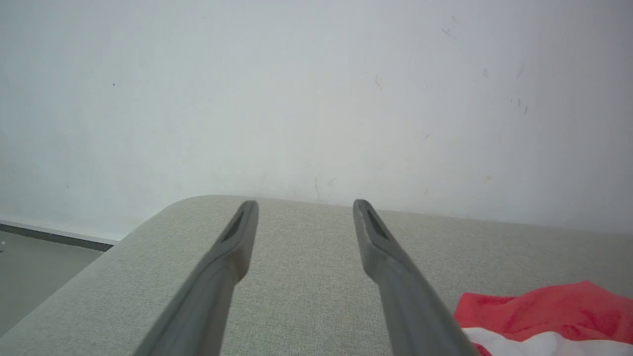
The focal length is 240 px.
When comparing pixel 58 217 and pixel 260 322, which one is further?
pixel 58 217

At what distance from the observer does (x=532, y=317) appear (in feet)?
0.722

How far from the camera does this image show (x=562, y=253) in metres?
0.345

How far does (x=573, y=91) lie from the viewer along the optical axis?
0.439 meters

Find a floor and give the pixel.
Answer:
(35, 266)

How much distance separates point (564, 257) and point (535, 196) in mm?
264

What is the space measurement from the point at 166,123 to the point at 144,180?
20.8 centimetres

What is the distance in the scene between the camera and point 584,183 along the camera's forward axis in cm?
50.6

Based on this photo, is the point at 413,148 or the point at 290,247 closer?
the point at 290,247

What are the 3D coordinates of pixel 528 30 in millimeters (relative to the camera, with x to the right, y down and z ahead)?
(386, -287, 415)

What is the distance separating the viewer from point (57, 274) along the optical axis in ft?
2.478

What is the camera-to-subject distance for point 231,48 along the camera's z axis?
1.671ft

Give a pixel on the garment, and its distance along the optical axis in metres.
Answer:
(549, 316), 0.217 metres

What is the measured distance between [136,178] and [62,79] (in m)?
0.311

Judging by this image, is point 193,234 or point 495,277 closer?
point 495,277

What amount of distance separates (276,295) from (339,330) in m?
0.079

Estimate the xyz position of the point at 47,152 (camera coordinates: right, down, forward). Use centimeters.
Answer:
(-83.5, -11.4, 70.7)

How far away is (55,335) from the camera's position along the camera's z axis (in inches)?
9.00

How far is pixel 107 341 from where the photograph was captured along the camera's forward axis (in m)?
0.224
